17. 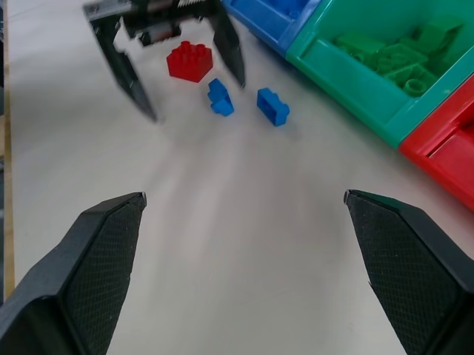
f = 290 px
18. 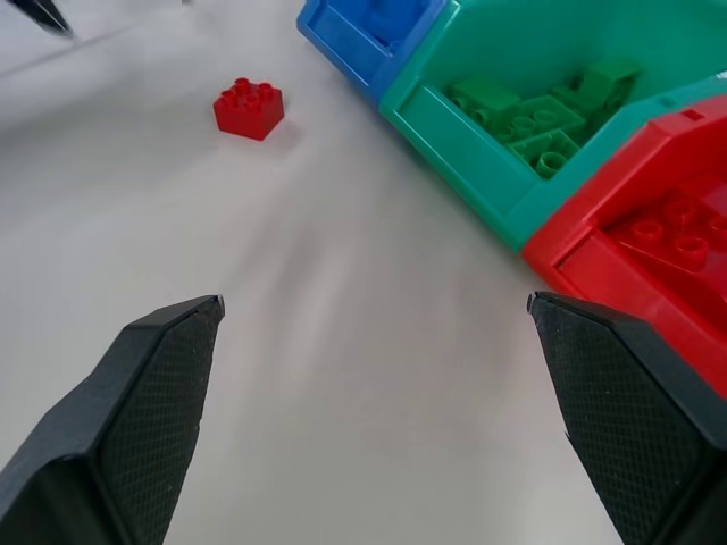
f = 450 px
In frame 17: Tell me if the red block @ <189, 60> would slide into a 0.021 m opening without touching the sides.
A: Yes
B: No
B: No
